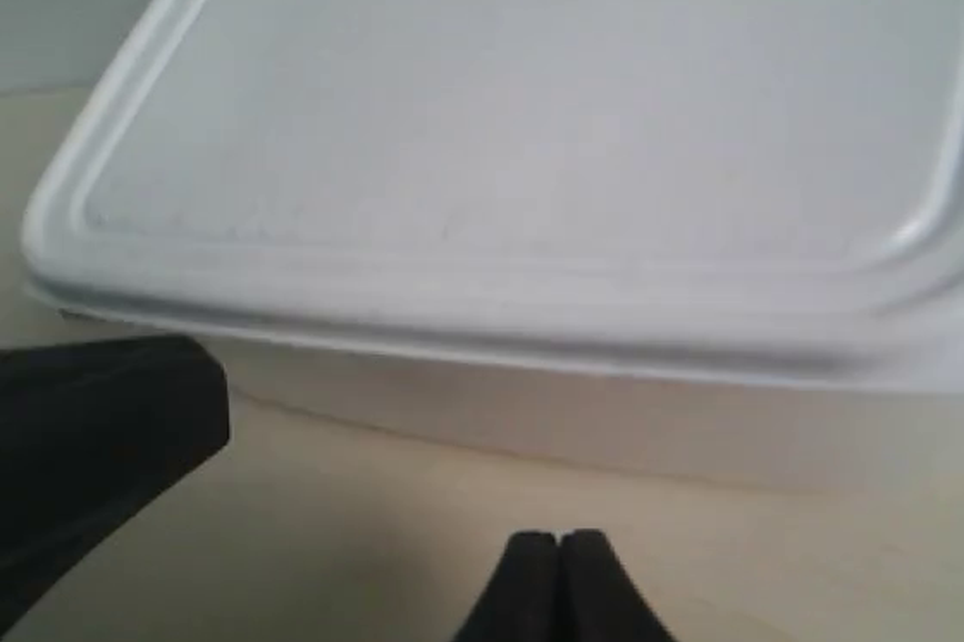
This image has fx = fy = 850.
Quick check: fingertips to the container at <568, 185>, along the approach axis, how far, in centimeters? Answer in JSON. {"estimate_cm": 3.7}
